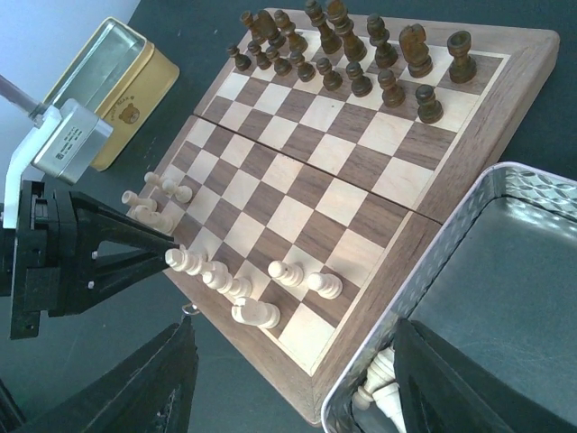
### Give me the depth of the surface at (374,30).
245 mm.

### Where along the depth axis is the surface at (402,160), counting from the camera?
237 mm.

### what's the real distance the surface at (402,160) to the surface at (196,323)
217 mm.

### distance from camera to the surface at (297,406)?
215 mm.

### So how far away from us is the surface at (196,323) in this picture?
310 mm.

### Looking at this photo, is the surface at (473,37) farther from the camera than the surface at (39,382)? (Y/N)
N.

